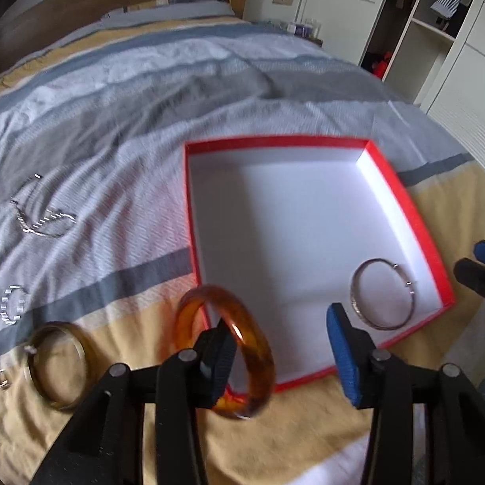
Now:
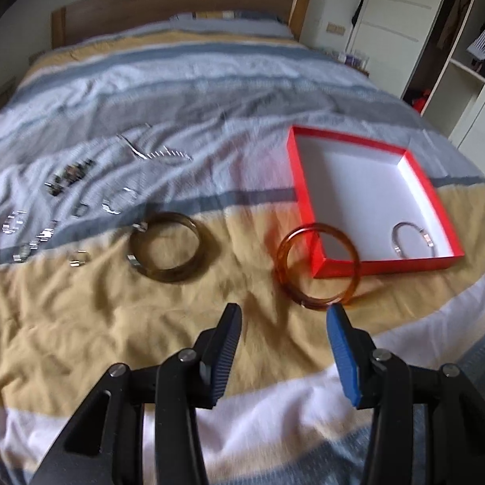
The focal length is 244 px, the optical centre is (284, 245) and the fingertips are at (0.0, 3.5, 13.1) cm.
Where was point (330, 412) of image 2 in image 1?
out of view
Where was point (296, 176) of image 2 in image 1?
[189, 229]
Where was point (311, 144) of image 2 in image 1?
[220, 162]
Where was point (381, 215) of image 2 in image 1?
[335, 255]
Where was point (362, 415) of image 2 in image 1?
out of view
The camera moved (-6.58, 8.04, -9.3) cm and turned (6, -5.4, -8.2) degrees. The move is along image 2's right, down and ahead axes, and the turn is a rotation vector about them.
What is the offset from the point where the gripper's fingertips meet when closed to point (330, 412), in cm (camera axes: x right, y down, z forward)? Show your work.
Match in image 1: out of view, so can't triangulate
Depth by eye ≈ 14.5 cm
Right of the camera ≈ 3.3 cm
Down from the camera ≈ 12.2 cm
From the fingertips = (right, down, depth) − fingertips = (3.3, 12.2, 14.5) − (0.0, 3.5, 13.1) = (3.3, 8.7, 1.4) cm
Is that point where the fingertips would close? no
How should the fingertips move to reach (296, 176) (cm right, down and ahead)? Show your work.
Match in image 1: (189, 229)
Lens distortion: small
With the camera's turn undone = (189, 229) rotated by (-6, 5.4, 8.2) degrees = (216, 243)
Shift in x = 216 − 296 = -80 px
Pixels from centre = 216 − 284 = -68 px
Depth = (focal length × move right − pixels from centre × move ahead) / shift = (244 × (-6.58) − (-68) × (-9.3)) / (-80) = (-1605.52 − 632.4) / (-80) = -2237.92 / (-80) = 28.0 cm
Right of the camera ≈ 1.4 cm
Down from the camera ≈ -8.2 cm
From the fingertips = (right, down, depth) − fingertips = (1.4, -8.2, 28.0) − (0.0, 3.5, 13.1) = (1.4, -11.7, 14.9) cm
Is that point where the fingertips would close? no
